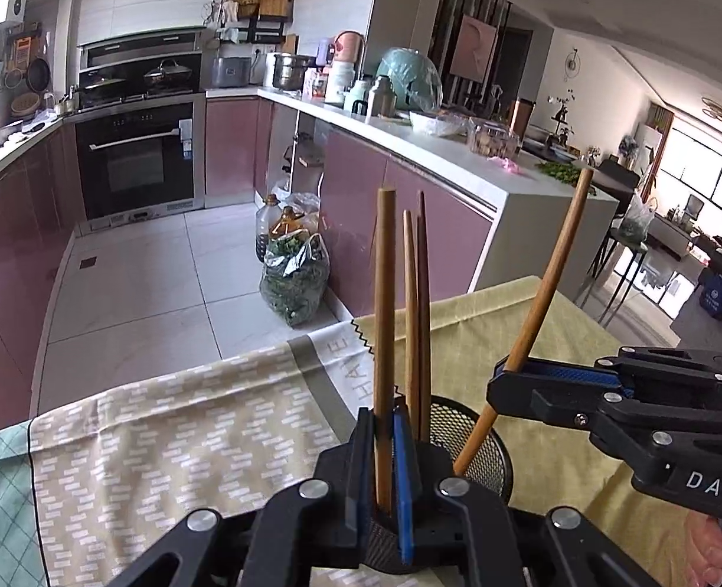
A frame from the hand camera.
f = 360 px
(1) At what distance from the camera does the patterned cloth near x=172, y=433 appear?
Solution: It's 25.0 cm away.
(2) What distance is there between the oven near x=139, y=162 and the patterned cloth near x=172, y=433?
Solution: Looks like 217.3 cm.
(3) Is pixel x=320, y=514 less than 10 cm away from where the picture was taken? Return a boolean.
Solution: True
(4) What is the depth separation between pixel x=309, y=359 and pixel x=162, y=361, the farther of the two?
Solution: Pixel x=162, y=361 is farther by 86.3 cm.
